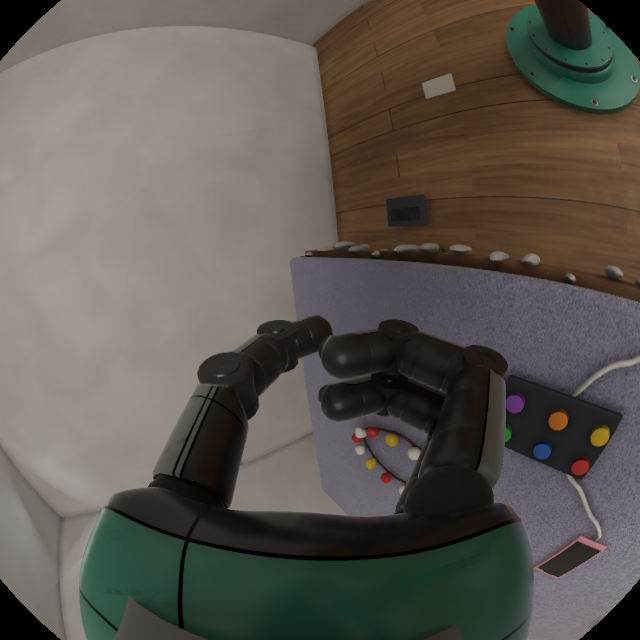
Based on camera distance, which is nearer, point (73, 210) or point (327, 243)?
point (73, 210)

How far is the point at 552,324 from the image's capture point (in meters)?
0.19

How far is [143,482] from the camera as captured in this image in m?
1.05

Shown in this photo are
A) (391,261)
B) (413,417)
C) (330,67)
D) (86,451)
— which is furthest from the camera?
(330,67)

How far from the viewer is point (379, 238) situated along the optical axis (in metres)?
1.25

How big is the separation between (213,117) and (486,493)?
4.944ft

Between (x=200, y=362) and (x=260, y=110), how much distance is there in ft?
4.75

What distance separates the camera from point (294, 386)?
158.4 centimetres

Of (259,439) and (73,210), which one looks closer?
(73,210)

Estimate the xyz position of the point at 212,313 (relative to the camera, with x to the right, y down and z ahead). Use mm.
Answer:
(-547, -33, 1182)

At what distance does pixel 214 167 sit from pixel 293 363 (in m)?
1.29

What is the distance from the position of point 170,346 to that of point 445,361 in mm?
1286

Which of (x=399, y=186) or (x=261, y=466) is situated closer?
(x=399, y=186)

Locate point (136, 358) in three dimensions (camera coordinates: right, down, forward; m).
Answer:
(-0.906, 0.190, 0.983)

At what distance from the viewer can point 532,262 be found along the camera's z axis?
0.702 feet

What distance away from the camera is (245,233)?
1.19 metres

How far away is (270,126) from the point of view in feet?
3.56

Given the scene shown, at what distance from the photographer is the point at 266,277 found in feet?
4.31

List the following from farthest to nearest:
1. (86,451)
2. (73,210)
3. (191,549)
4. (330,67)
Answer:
(330,67) > (86,451) > (73,210) > (191,549)

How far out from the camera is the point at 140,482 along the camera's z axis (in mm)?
1042

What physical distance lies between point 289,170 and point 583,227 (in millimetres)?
1420

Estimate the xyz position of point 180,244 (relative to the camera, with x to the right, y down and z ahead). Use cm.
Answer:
(-66.1, -35.8, 101.1)

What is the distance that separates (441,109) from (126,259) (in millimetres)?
1550
